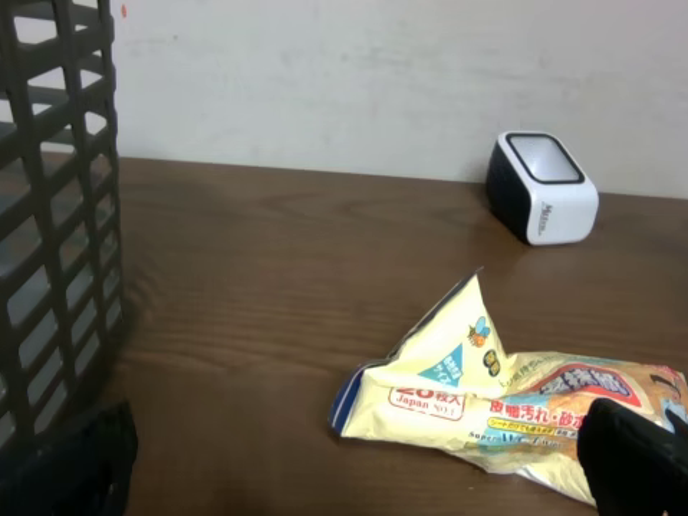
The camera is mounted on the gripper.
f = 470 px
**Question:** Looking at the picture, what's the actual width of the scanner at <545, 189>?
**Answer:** About 12 cm

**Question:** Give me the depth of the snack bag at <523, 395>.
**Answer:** About 25 cm

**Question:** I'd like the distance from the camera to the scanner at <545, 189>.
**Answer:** About 47 cm

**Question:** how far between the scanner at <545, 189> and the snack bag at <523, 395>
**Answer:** About 29 cm

